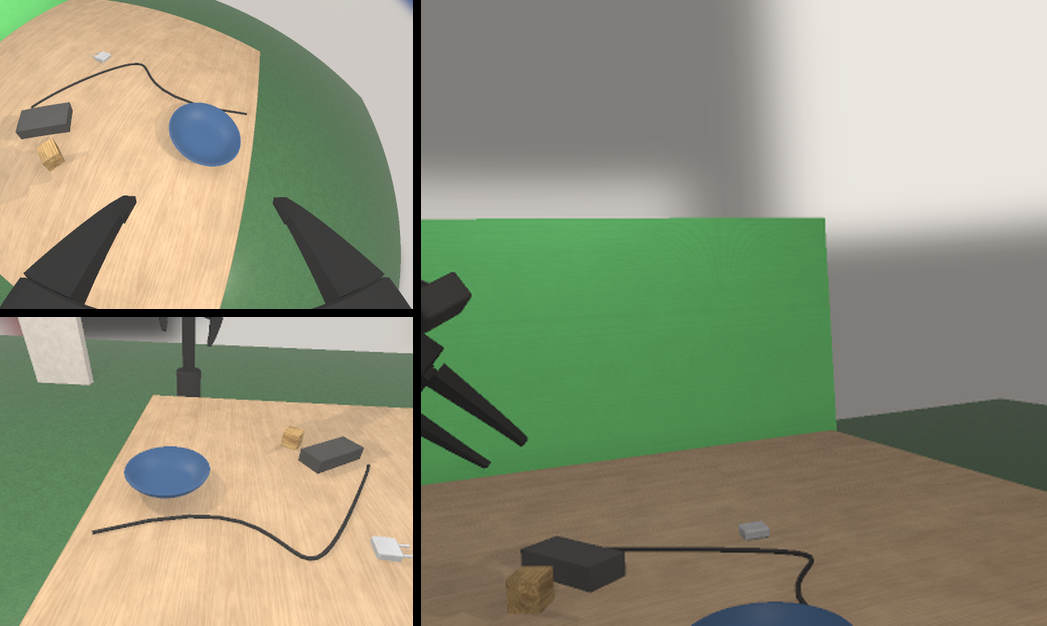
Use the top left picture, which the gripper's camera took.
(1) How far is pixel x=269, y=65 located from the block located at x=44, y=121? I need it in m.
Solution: Looks like 2.55m.
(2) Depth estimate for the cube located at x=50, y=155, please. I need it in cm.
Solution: Close to 23cm.
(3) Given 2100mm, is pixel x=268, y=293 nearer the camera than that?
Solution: Yes
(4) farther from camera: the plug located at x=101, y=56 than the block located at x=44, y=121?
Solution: Yes
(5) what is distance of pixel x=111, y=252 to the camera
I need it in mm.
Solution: 235mm or so.
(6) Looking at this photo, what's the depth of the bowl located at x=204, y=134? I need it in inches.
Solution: 15in from the camera.
